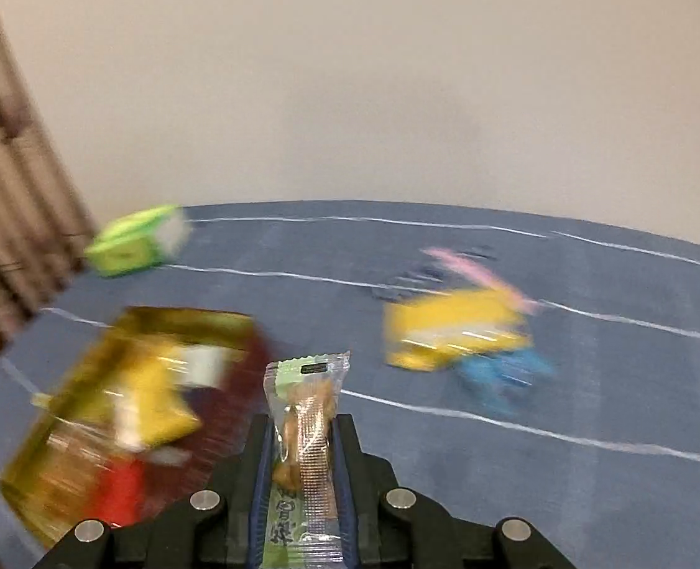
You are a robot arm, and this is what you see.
depth excess of the surface at (171, 480) over the surface at (357, 546): 16.0cm
depth to the surface at (103, 354): 32.1cm
3D distance between the surface at (357, 546) and the surface at (464, 224): 41.7cm
